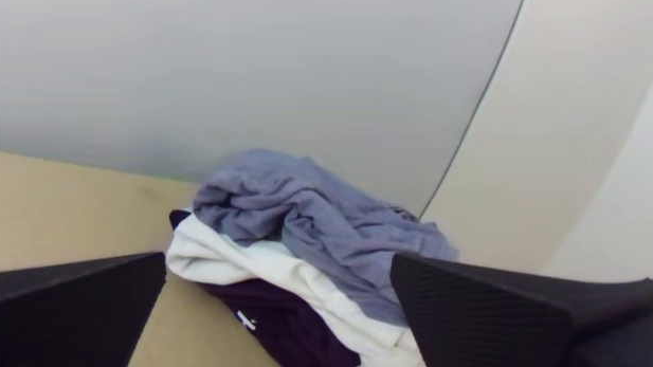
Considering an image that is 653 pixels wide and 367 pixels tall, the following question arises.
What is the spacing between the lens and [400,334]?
26.7 cm

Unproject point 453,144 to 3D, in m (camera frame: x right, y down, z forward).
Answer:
(0.281, -0.083, 0.764)

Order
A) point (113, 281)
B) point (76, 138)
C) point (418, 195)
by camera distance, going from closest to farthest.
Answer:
1. point (113, 281)
2. point (76, 138)
3. point (418, 195)

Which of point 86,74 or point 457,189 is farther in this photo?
point 457,189

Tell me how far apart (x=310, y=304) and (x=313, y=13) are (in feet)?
1.34

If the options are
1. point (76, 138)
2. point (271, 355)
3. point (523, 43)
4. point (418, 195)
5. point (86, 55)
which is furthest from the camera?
point (418, 195)

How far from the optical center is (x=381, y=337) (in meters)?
0.27

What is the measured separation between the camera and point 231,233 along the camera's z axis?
1.067 ft

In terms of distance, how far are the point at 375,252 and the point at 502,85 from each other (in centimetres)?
59.4

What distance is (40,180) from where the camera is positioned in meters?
0.39

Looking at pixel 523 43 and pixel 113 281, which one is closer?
pixel 113 281

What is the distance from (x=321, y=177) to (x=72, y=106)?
15.41 inches

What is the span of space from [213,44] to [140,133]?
18.1 centimetres

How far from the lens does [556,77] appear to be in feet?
2.30

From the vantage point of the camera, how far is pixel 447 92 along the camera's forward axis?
2.212 feet

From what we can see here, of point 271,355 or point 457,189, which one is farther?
point 457,189

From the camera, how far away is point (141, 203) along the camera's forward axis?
0.45 m

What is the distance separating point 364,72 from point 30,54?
1.759ft

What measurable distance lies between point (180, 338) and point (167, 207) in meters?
0.20

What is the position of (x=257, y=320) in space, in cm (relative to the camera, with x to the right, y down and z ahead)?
(-6.5, 13.7, 33.8)

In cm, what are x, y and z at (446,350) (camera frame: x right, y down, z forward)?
(3.0, 4.0, 7.8)

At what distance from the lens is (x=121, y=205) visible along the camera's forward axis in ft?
1.39

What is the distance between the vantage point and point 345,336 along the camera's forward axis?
28.4 centimetres
